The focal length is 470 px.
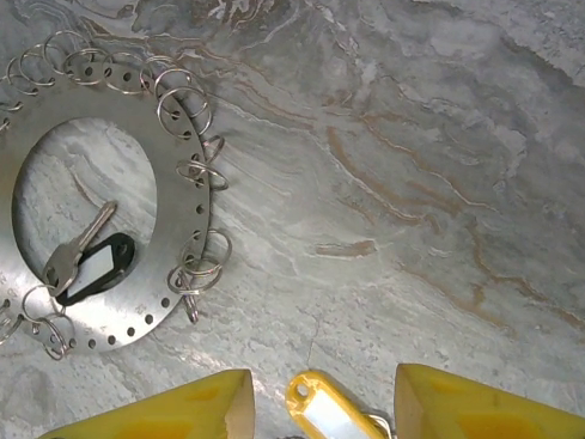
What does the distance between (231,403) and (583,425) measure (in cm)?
5.3

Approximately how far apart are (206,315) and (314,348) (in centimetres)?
5.1

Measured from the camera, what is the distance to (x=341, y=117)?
0.188m

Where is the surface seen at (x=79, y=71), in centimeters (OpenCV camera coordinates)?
(-10.7, -7.5, 24.0)

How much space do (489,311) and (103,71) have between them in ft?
0.682

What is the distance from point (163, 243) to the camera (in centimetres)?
21.7

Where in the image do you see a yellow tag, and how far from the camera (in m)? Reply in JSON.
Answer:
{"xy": [333, 427], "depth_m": 0.181}

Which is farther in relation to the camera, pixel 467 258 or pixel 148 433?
pixel 467 258

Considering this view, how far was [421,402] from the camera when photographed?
0.073 m

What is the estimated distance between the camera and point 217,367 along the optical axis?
20.5 centimetres

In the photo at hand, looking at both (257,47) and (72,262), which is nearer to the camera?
(257,47)

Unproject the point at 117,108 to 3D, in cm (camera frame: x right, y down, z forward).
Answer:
(-8.4, -5.4, 23.0)

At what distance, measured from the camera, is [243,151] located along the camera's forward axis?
204 millimetres

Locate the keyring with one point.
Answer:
(181, 223)

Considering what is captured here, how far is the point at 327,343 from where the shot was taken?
0.187 meters

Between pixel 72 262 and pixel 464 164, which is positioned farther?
pixel 72 262

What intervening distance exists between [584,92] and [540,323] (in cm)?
8.2

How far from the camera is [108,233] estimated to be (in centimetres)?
22.9

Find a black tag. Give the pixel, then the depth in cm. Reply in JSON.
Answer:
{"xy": [91, 266], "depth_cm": 22.8}

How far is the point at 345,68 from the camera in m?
0.189
